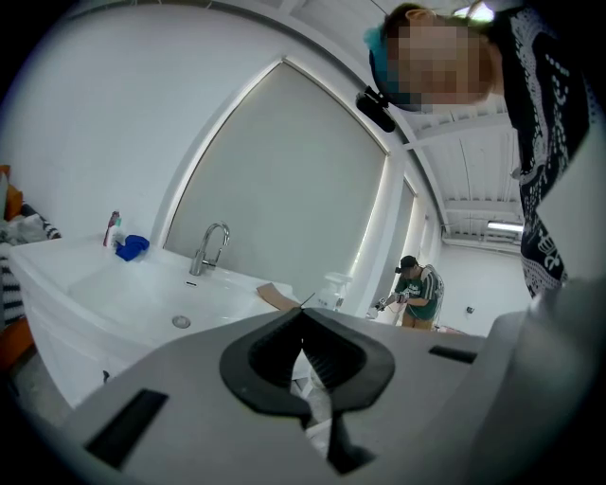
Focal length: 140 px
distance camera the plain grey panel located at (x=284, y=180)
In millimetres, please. Looks like 941 millimetres.
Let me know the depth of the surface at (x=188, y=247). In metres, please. I'd estimate 0.698 metres.
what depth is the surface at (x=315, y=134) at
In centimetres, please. Its depth is about 100.9 centimetres.
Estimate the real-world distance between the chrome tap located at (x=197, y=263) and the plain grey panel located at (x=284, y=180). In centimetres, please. Just about 73.6 centimetres.
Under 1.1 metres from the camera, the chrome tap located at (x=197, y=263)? Yes.
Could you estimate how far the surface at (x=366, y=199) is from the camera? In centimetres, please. 139.5 centimetres from the camera.
